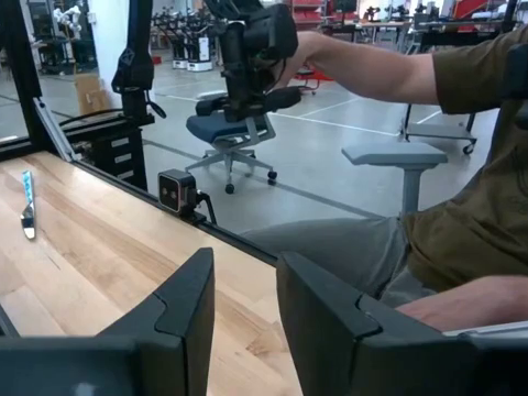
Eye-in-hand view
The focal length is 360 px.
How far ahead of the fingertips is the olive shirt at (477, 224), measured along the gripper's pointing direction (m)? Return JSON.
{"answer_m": 0.290}
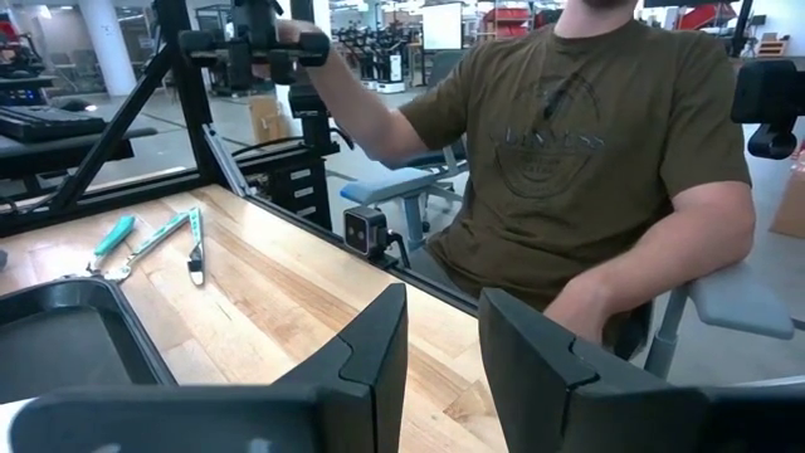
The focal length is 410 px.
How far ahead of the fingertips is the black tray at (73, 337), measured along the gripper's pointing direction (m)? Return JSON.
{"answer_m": 0.197}
